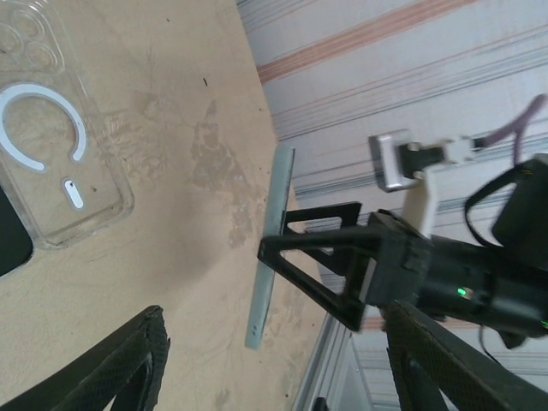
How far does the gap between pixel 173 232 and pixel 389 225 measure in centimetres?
18.4

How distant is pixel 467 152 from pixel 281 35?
0.436 meters

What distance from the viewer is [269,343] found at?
40.9cm

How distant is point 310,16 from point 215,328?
47.7 centimetres

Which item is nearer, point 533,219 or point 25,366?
point 25,366

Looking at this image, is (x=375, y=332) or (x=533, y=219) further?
(x=375, y=332)

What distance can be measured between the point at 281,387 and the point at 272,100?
45.0 cm

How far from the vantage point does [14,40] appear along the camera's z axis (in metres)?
0.206

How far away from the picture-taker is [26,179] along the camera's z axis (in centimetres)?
19.7

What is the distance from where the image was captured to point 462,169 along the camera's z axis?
1.718 ft

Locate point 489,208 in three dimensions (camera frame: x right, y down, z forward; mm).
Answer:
(349, 8, 528)

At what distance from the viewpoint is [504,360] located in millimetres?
578

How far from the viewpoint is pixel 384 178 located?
230 millimetres

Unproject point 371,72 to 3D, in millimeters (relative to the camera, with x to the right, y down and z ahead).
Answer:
(158, -206, 522)

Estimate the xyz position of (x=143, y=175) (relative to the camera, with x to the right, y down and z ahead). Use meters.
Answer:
(-0.106, -0.024, 0.278)

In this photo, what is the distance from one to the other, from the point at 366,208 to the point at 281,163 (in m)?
0.425

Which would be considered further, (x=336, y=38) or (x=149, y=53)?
(x=336, y=38)

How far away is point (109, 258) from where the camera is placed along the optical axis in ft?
0.776

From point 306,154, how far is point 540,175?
42.6 centimetres

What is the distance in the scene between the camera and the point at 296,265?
52.5 centimetres

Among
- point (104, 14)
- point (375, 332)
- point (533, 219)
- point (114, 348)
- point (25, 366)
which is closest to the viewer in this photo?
point (114, 348)

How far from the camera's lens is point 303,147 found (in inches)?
23.81

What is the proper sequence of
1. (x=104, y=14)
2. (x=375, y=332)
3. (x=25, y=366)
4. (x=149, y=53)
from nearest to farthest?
(x=25, y=366) < (x=104, y=14) < (x=149, y=53) < (x=375, y=332)
